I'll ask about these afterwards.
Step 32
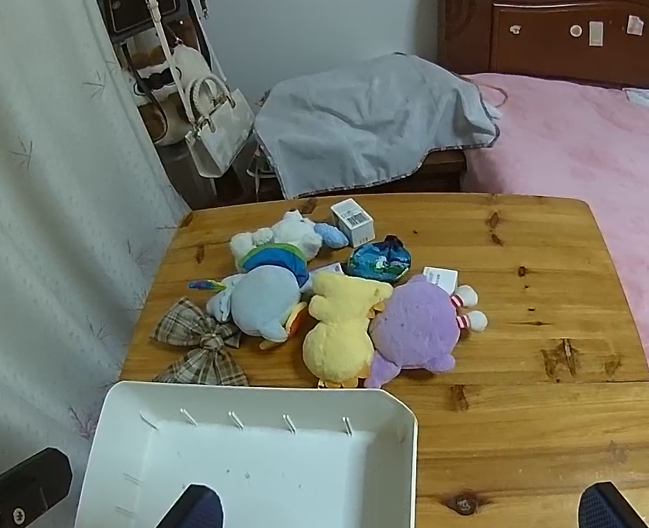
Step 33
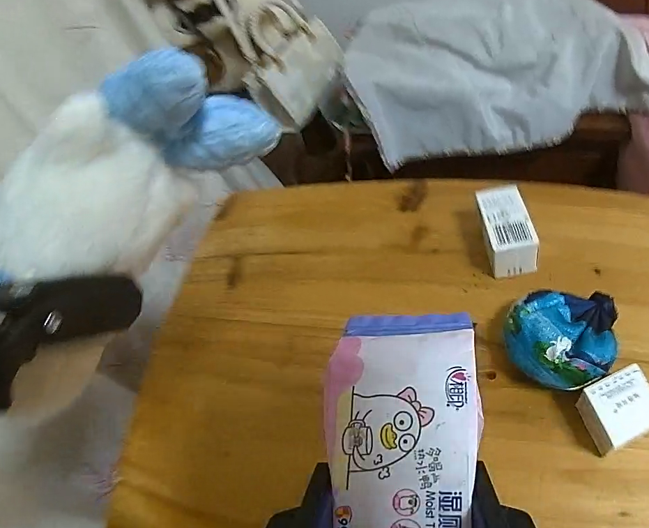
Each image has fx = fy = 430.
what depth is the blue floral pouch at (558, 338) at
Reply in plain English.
It's about 22.0 cm away.
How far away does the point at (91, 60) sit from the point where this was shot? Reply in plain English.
Approximately 41.4 cm.
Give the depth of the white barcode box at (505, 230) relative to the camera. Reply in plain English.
Around 28.5 cm.
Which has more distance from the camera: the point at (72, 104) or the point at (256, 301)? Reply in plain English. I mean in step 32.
I think the point at (72, 104).
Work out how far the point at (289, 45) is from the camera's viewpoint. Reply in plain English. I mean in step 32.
Roughly 113.9 cm from the viewpoint.
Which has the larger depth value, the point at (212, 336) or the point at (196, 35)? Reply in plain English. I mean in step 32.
The more distant is the point at (196, 35).
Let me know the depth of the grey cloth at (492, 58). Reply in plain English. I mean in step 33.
Around 60.8 cm.
